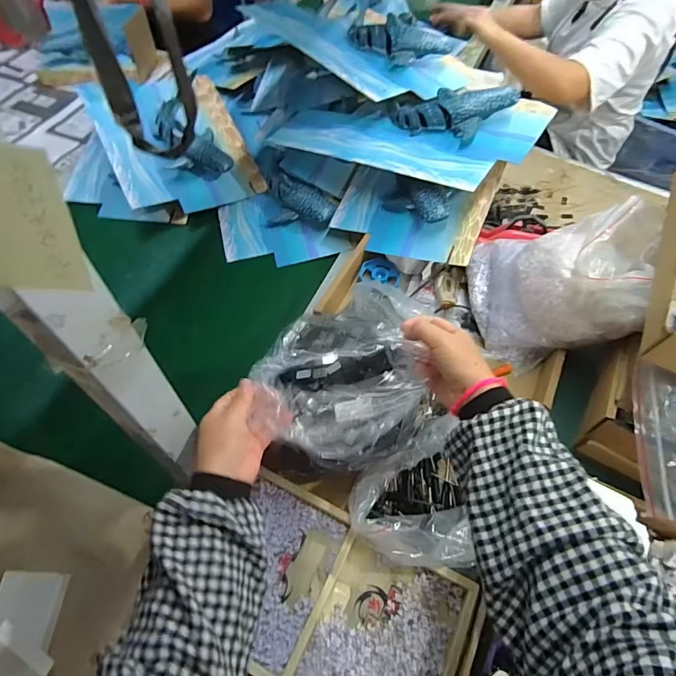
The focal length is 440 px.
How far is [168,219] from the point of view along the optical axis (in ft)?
3.043

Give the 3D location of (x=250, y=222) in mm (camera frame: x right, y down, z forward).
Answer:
(-181, -239, 900)

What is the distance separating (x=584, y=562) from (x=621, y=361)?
0.399 meters

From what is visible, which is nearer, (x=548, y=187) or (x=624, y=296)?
(x=624, y=296)

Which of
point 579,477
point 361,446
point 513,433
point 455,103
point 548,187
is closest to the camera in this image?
point 579,477

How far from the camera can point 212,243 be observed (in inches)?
34.43

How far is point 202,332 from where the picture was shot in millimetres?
780

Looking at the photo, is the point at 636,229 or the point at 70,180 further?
the point at 70,180

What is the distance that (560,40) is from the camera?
3.727 feet

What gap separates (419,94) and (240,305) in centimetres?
52.1

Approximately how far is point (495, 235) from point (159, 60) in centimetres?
106.8

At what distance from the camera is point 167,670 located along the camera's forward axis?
310 mm

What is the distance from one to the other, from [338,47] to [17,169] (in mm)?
897

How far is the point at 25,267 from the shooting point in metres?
0.190

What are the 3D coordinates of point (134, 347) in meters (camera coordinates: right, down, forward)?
(-0.140, 0.007, 0.301)

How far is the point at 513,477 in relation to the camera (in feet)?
1.121

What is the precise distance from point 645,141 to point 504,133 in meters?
1.382

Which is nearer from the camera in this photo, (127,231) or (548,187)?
(127,231)

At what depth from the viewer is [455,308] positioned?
2.470 feet

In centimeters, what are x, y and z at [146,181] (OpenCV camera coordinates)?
(-38.8, -31.6, 88.1)

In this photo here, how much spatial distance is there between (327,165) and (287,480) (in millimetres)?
637

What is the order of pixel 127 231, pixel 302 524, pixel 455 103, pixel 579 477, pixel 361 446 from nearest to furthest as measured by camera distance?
pixel 579 477
pixel 361 446
pixel 302 524
pixel 455 103
pixel 127 231

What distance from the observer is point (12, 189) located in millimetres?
157
